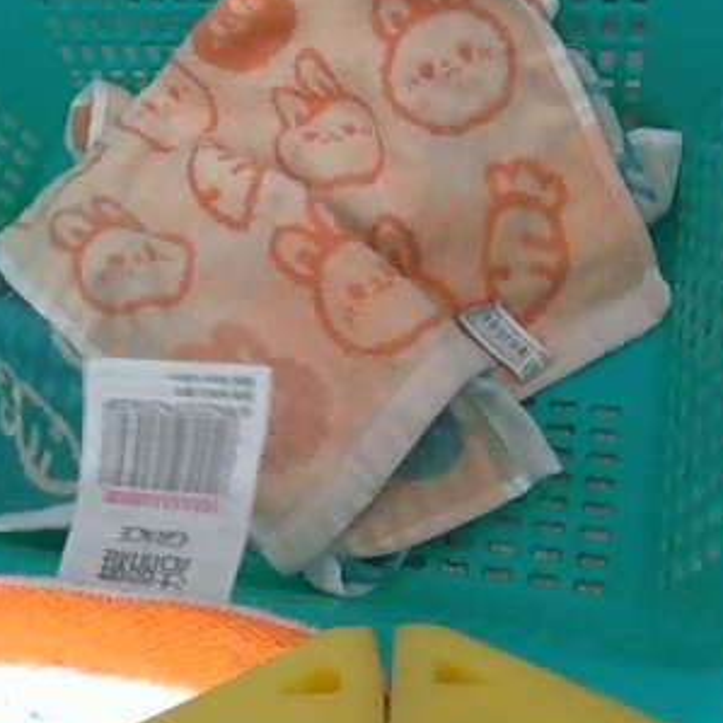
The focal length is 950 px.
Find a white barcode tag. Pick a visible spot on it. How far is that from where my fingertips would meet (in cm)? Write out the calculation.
Where the fingertips would meet: at (386, 678), depth: about 9.3 cm
White barcode tag: at (499, 332), depth: about 33.9 cm
Ahead = object depth - fingertip depth = 33.9 - 9.3 = 24.6 cm
Right of the fingertips: about 4.3 cm
Down from the fingertips: about -3.1 cm
Total distance = sqrt(ahead^2 + right^2 + down^2) = sqrt(24.6^2 + 4.3^2 + (-3.1)^2) = 25.2 cm
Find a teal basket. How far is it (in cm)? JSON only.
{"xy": [671, 574], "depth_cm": 28.6}
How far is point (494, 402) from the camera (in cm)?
30.9
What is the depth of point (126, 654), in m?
0.121
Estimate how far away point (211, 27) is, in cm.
36.8
